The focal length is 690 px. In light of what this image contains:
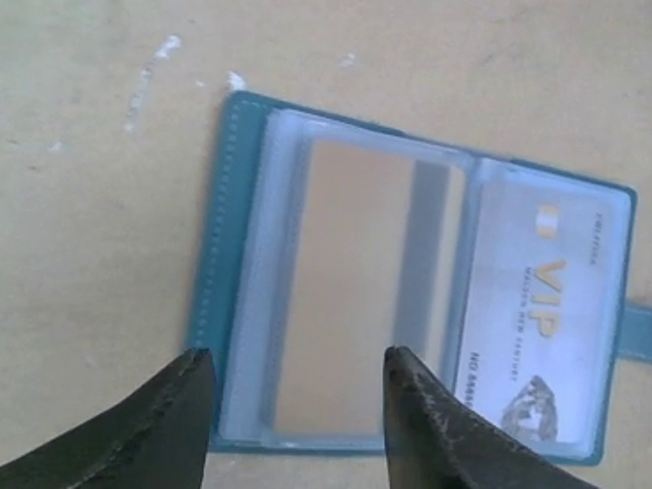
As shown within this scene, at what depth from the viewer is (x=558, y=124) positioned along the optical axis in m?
0.25

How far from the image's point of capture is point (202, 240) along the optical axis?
19.9cm

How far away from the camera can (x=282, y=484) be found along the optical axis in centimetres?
21.1

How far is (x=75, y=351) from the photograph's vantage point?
187mm

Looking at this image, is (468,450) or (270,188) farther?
(270,188)

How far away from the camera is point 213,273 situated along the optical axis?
20.0cm

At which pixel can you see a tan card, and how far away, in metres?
(353,284), 0.211 metres

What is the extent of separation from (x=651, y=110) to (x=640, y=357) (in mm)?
96

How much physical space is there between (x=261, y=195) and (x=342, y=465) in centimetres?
9.0

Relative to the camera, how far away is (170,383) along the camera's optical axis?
0.12 meters

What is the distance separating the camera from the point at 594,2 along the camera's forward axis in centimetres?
25.4

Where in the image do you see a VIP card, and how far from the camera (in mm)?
(539, 330), 235 mm

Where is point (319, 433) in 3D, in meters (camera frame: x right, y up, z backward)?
(-0.002, -0.056, -0.206)

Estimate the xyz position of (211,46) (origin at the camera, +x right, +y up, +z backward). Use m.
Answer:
(-0.033, 0.057, -0.199)

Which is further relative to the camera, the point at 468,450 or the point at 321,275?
the point at 321,275

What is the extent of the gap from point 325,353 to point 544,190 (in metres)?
0.09

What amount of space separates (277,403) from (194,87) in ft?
0.31

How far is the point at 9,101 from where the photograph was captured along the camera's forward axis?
178 millimetres

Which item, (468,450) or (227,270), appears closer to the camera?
(468,450)
